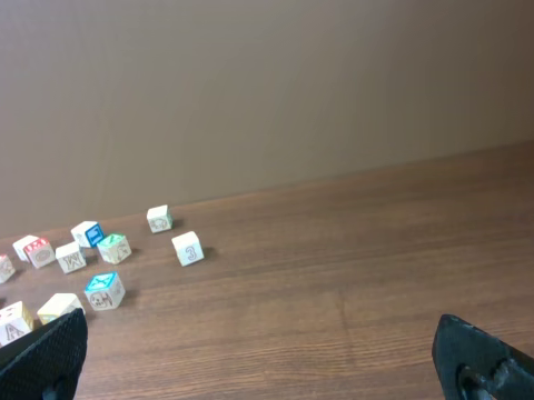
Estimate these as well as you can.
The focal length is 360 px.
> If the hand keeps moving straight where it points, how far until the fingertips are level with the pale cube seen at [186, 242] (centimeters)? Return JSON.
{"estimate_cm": 31.9}
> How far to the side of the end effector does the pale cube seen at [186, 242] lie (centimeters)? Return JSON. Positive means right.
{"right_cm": -9.5}
